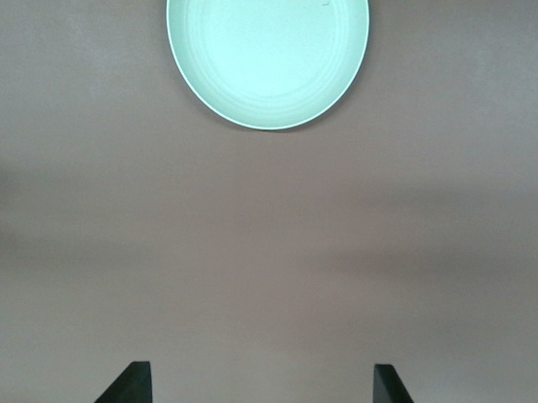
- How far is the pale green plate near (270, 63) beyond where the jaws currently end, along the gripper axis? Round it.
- The pale green plate near (270, 63) lies ahead of the gripper tips, along the gripper axis, by 31cm.
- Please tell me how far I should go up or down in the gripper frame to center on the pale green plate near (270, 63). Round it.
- From the hand camera's perspective, the pale green plate near (270, 63) is offset from the gripper centerline by 23cm up.
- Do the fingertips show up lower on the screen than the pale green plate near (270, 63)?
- Yes.
